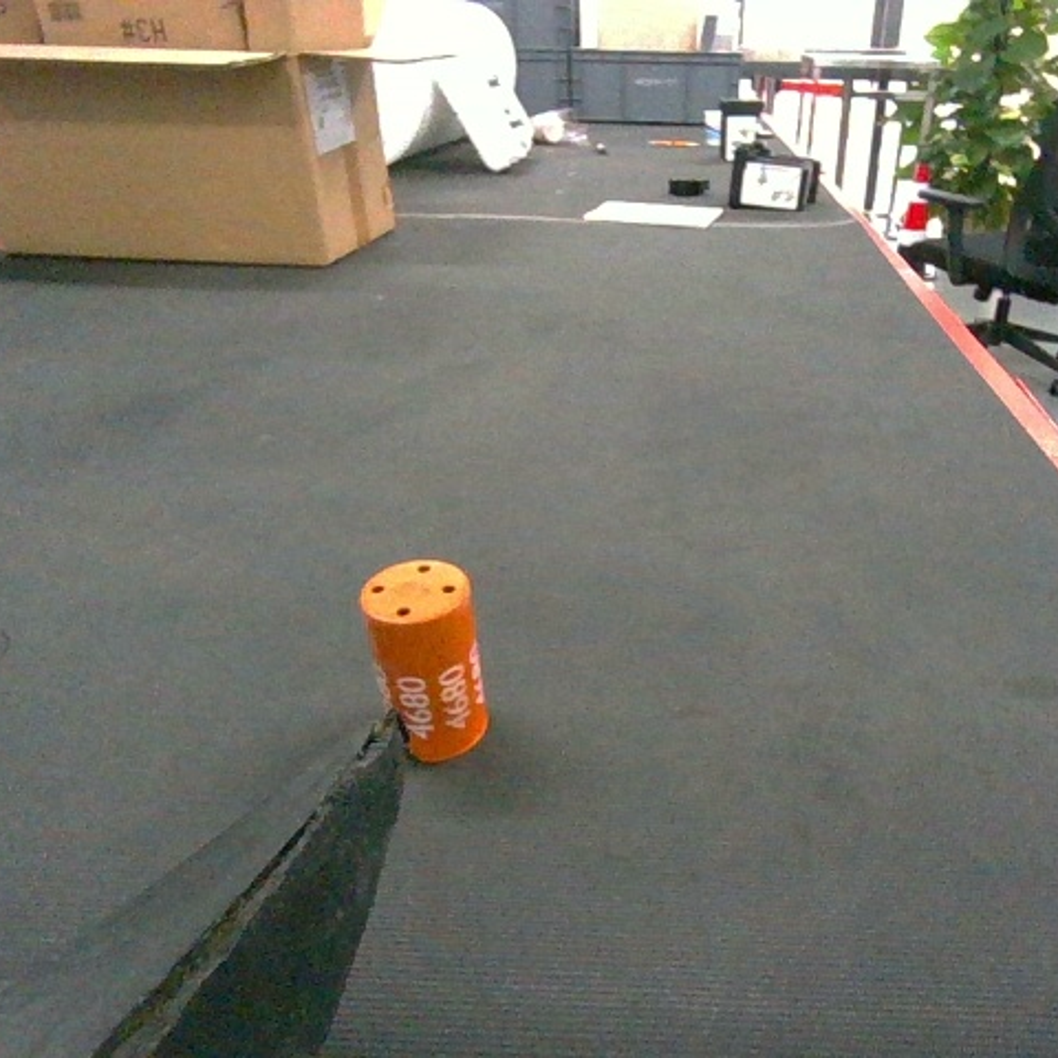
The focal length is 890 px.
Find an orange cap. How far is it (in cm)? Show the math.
Pixel: (417, 605)
Endpoints: (407, 562), (454, 755)
Apparent span = sqrt((454 - 407)^2 + (755 - 562)^2) = 199 px
Physical span ≈ 8.9 cm
Distance = focal length * physical span / apparent span = 890 * 8.9 / 199 = 39.8 cm
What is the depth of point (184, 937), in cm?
6.8
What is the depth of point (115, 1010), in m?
0.061
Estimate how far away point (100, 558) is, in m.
0.537
